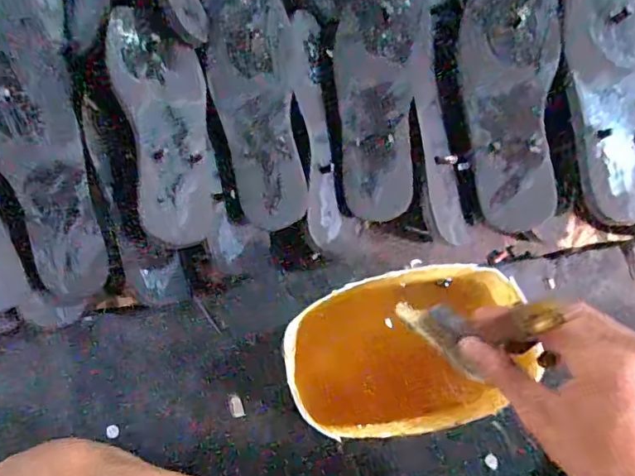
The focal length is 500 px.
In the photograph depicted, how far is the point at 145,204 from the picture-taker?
0.48m

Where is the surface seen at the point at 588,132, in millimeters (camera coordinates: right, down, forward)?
(250, -97, 521)

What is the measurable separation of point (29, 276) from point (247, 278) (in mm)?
212

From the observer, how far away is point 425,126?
528 millimetres

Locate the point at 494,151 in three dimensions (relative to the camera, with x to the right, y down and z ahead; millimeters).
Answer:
(171, -83, 534)

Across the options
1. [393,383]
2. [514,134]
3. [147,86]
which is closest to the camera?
[393,383]

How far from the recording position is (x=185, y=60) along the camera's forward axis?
1.671 feet

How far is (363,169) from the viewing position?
20.43 inches

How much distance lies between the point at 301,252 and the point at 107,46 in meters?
0.28

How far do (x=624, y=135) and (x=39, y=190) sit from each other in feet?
1.83

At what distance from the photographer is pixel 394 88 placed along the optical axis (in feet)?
1.72

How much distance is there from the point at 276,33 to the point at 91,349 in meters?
0.38

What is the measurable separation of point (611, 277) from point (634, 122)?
150 millimetres

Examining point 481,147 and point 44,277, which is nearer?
point 44,277

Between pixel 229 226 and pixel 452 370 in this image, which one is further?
pixel 229 226

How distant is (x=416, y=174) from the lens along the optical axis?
51.6 cm

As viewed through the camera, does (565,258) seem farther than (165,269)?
Yes

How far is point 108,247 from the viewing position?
484 mm

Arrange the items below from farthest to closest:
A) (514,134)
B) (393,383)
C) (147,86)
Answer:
(514,134) → (147,86) → (393,383)

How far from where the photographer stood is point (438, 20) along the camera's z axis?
56.3cm

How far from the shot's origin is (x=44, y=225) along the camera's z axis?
46.2 centimetres

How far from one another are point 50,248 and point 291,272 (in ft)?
0.79

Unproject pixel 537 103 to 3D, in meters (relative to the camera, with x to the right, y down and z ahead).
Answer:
(0.207, -0.126, 0.527)
